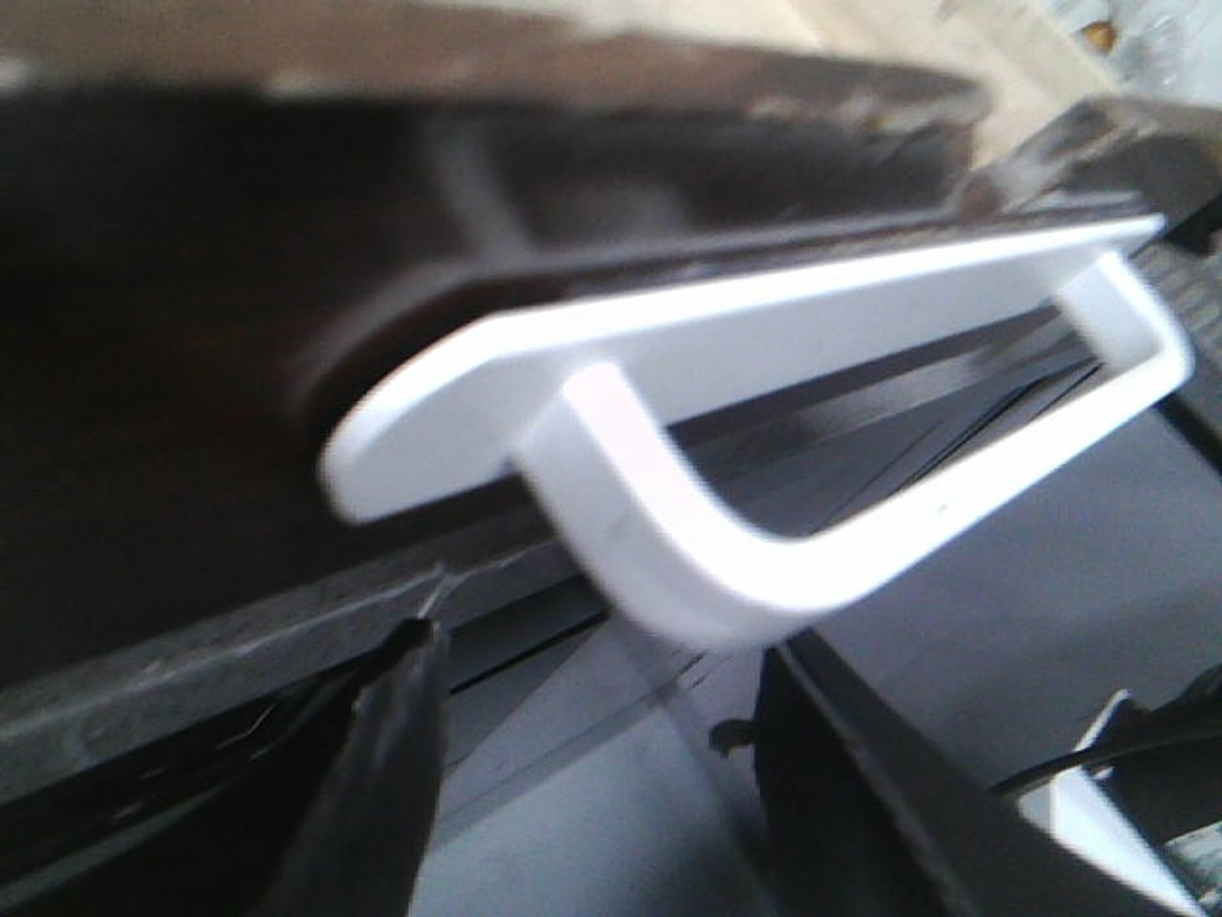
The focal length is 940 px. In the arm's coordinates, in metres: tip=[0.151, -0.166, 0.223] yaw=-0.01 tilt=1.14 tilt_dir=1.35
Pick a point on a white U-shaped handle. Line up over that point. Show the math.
White U-shaped handle: at (764, 575)
Going straight down, the gripper lands at: (609, 688)
Gap right in the image ~ -0.002 m
Gap up in the image ~ -0.004 m
Image right, in the arm's axes = (cos(yaw), sin(yaw)) = (cos(-0.01), sin(-0.01)) = (1.000, -0.010)
Image up, in the arm's axes = (-sin(yaw), cos(yaw)) = (0.010, 1.000)
Move = gap right * image right + gap up * image up = -0.002 * (1.000, -0.010) + (-0.004) * (0.010, 1.000) = (-0.002, -0.004) m
New position = tip + move = (0.151, -0.166) + (-0.002, -0.004) = (0.149, -0.170) m
Distance to move = sqrt((-0.002)**2 + (-0.004)**2) = 0.004 m
Lined up before moving (within 0.02 m)? 0.004 < 0.02, so yes
